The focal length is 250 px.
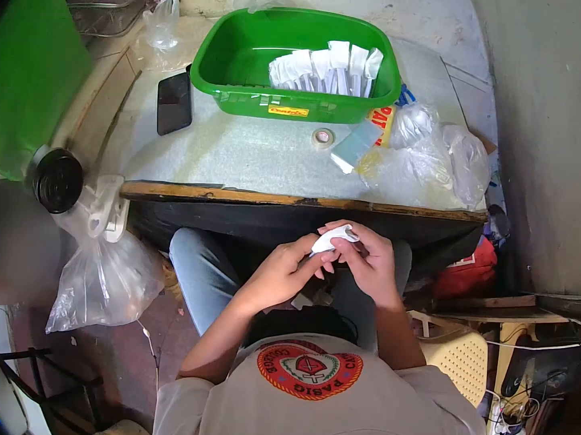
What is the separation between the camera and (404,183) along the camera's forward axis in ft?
1.421

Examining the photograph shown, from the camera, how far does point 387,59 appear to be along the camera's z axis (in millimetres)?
407

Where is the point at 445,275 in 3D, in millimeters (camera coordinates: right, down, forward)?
(757, 291, 1022)

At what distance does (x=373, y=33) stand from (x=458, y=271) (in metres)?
1.109

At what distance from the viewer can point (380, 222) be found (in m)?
0.586

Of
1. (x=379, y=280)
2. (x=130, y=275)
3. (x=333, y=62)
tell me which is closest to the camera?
(x=379, y=280)

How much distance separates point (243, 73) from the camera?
496 millimetres

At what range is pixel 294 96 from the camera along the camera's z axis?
0.350m

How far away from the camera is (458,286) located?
1.018m

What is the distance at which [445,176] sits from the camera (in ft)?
1.371

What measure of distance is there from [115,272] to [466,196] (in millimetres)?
806

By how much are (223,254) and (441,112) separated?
694 mm

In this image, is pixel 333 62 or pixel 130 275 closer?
pixel 333 62

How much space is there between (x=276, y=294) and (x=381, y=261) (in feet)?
0.470

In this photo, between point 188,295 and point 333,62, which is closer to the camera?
point 333,62

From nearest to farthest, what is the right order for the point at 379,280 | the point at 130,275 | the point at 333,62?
the point at 379,280 < the point at 333,62 < the point at 130,275

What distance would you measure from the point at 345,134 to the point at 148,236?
2.170ft

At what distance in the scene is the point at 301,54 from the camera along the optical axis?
427 mm

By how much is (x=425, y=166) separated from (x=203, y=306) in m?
0.570

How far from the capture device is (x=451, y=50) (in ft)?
1.868

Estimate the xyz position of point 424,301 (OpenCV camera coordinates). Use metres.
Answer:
(0.705, 0.454, 1.117)

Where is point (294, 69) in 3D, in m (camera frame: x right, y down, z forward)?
(0.000, -0.300, 0.436)
